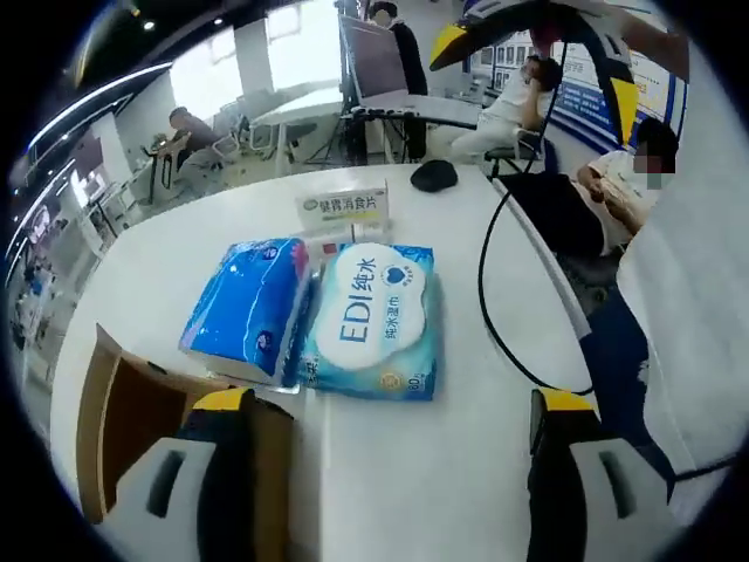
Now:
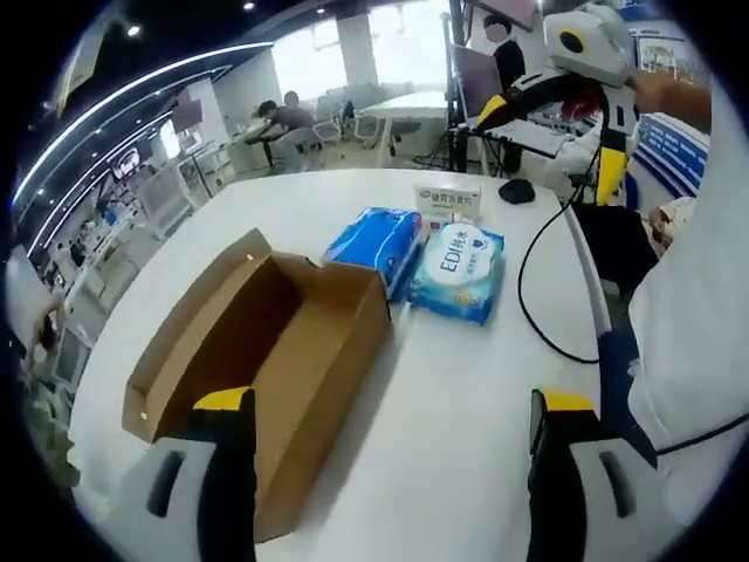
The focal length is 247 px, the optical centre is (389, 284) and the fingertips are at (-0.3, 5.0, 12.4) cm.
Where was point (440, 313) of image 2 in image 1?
[361, 397]
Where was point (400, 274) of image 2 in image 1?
[289, 344]
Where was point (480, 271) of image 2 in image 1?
[408, 327]
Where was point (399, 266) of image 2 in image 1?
[282, 336]
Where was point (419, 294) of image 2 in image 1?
[319, 384]
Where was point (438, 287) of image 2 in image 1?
[344, 373]
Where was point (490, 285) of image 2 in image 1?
[429, 343]
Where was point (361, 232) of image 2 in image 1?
[219, 292]
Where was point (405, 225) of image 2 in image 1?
[279, 267]
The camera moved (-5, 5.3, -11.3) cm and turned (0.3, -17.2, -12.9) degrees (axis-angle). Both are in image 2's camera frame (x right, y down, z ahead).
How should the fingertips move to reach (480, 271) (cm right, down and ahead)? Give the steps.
Same point in image 1: (408, 327)
Lens distortion: small
With the camera's turn undone = (408, 327) rotated by (-0.3, 17.2, 12.9) degrees = (475, 343)
Parallax in y = 343 − 271 = 72 px
Pixels from centre = 343 − 284 = 59 px
Depth = (focal length × move down − pixels from centre × move ahead) ÷ parallax = (247 × 5.3 − 59 × (-11.3)) ÷ 72 = (1309.1 − (-666.7)) ÷ 72 = 1975.8 ÷ 72 = 27.4 cm
Right of the camera ≈ 10.7 cm
Down from the camera ≈ -1.5 cm
Offset = (right, down, depth) − fingertips = (10.7, -1.5, 27.4) − (-0.3, 5.0, 12.4) = (11.0, -6.5, 15.0) cm
Would the fingertips close on that exact spot? no
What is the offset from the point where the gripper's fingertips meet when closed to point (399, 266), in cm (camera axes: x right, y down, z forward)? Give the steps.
Same point in image 1: (282, 336)
Lens distortion: small
With the camera's turn undone = (282, 336) rotated by (-0.3, 17.2, 12.9) degrees = (353, 318)
Parallax in y = 318 − 266 = 52 px
Pixels from centre = 318 − 284 = 34 px
Depth = (focal length × move down − pixels from centre × move ahead) ÷ parallax = (247 × 5.3 − 34 × (-11.3)) ÷ 52 = (1309.1 − (-384.2)) ÷ 52 = 1693.3 ÷ 52 = 32.6 cm
Right of the camera = (x − centre x) × depth ÷ focal length = (399 − 389) × 32.6 ÷ 247 = 1.3 cm
Down from the camera = (y − centre y) × depth ÷ focal length = (266 − 284) × 32.6 ÷ 247 = -2.4 cm
Offset = (right, down, depth) − fingertips = (1.3, -2.4, 32.6) − (-0.3, 5.0, 12.4) = (1.6, -7.4, 20.2) cm
Would the fingertips close on that exact spot? no
